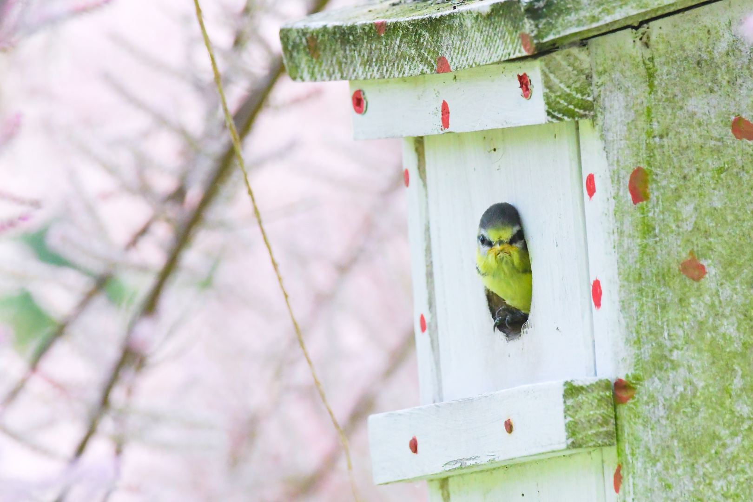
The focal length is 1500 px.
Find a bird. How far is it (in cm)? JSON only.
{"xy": [505, 267], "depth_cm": 62.4}
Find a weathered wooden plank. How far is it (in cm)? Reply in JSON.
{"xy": [551, 248], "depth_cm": 60.3}
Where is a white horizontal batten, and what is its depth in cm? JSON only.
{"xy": [491, 430], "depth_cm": 59.5}
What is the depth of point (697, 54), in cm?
55.2
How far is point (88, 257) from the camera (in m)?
0.820
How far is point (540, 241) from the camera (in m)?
0.611
